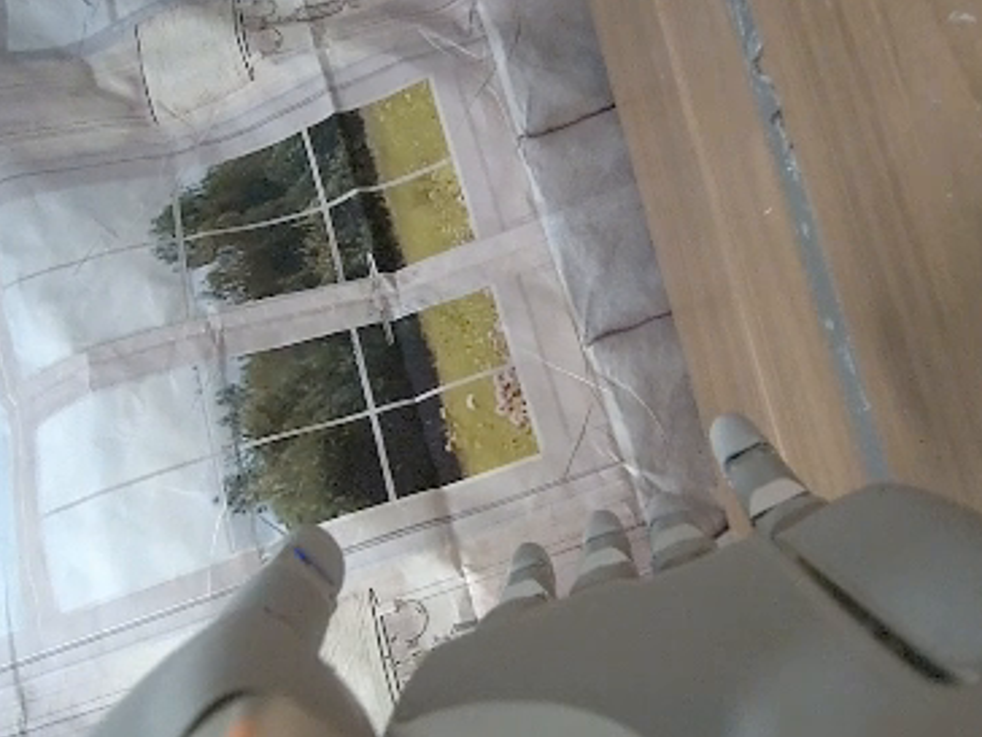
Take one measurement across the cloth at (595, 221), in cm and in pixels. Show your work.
Actual span ≈ 17.4 cm
Edge pixels: (567, 129), (628, 325)
Span in the image = √((628 − 567)² + (325 − 129)²) = 205 px
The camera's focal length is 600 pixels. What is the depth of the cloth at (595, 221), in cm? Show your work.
Distance from the camera = focal length × actual span ÷ span in the image = 600 × 17.4 ÷ 205 = 50.9 cm
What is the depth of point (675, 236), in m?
0.44
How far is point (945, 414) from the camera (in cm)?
18.5
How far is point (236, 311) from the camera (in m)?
0.52
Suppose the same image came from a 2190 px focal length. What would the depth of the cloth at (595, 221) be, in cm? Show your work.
Distance from the camera = focal length × actual span ÷ span in the image = 2190 × 17.4 ÷ 205 = 185.9 cm
